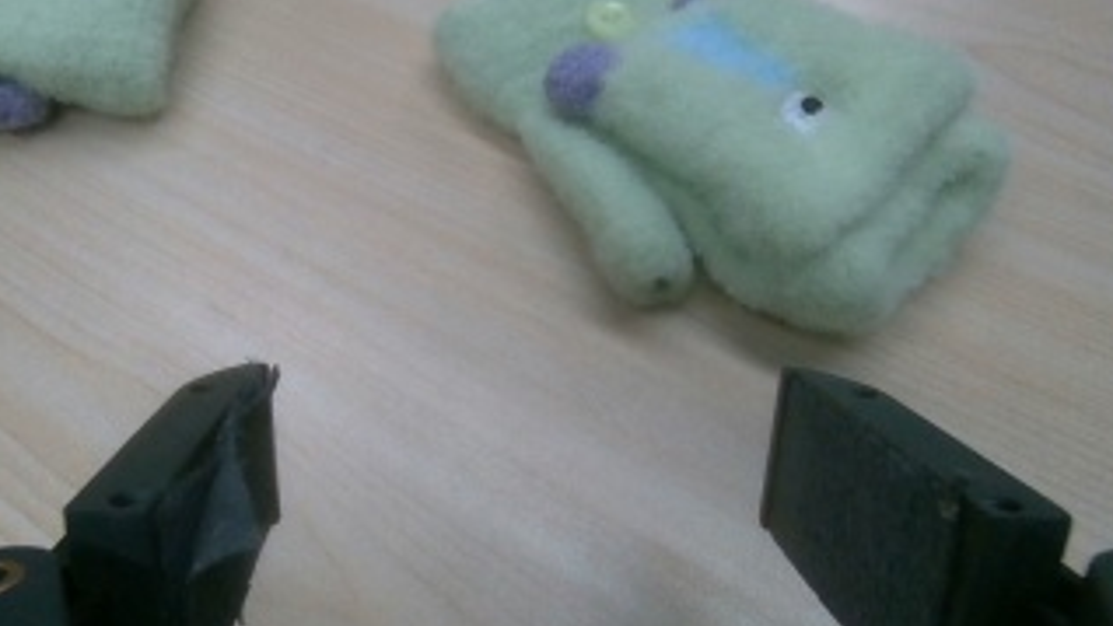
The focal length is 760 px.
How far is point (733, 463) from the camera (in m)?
0.13
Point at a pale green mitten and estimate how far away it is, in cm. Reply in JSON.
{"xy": [754, 138], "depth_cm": 13.9}
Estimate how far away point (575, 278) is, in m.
0.16
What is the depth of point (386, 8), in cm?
20.2
